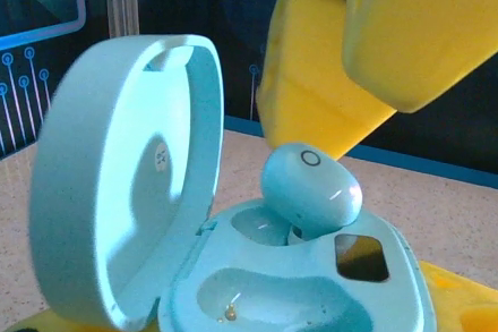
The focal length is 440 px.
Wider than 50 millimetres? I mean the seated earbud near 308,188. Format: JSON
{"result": false}

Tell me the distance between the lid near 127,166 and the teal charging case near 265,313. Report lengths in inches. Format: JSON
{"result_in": 1.2}

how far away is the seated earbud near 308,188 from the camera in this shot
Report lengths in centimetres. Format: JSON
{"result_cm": 8.3}

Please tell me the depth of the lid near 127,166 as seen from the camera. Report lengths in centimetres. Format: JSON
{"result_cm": 7.0}

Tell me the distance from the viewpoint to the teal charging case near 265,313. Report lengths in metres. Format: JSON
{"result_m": 0.065}

